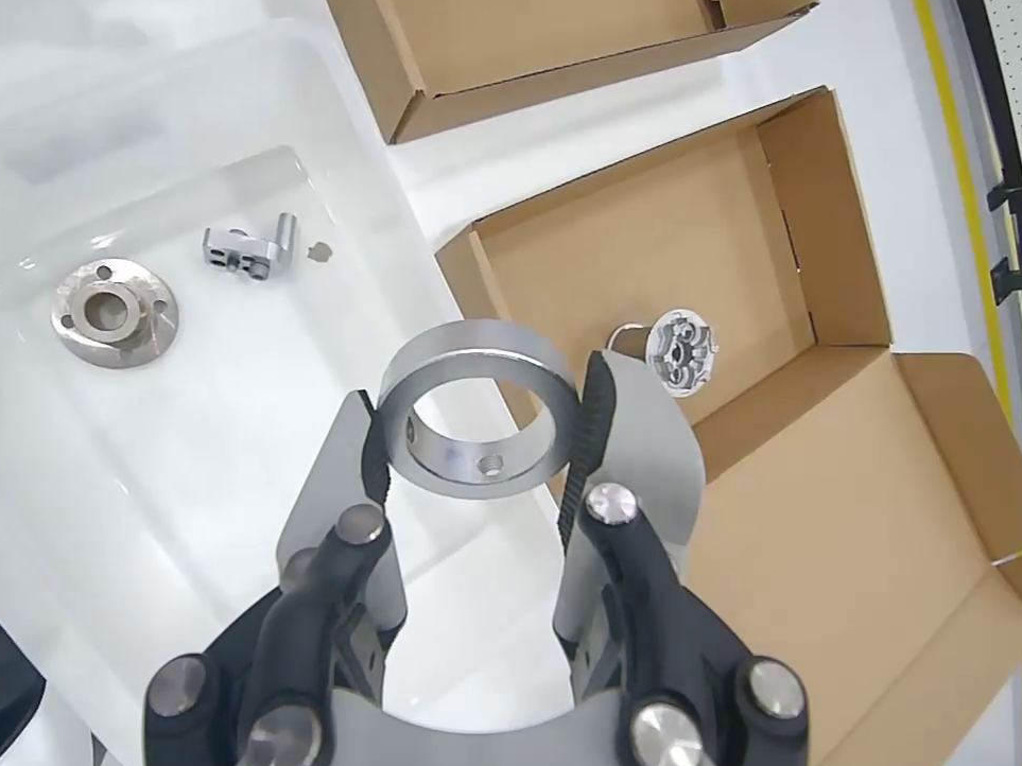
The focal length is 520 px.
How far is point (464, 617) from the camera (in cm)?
34.3
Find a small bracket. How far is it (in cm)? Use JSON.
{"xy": [245, 248], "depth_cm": 27.1}
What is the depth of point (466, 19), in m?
0.315
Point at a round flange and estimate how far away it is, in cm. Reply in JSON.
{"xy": [117, 313], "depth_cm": 25.1}
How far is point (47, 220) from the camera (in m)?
0.243
